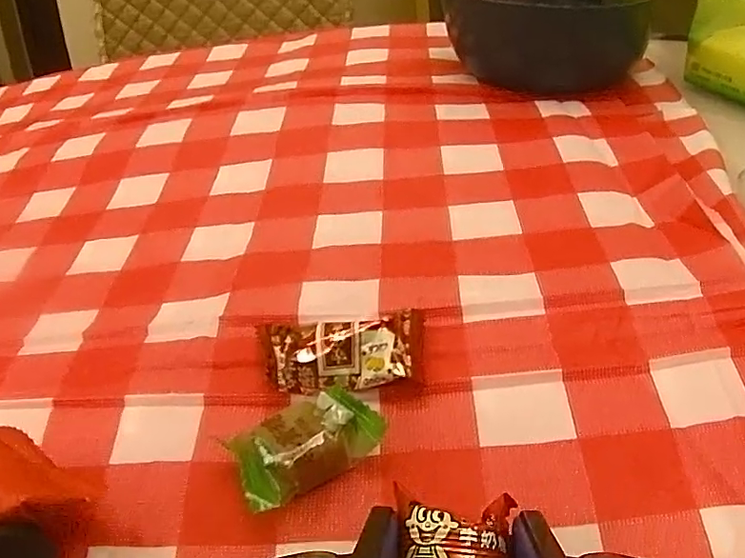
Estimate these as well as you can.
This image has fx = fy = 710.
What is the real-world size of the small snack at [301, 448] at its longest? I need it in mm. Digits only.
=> 40
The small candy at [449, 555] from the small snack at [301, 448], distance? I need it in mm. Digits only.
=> 65
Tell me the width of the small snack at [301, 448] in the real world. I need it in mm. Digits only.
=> 23
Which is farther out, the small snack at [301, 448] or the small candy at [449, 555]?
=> small snack
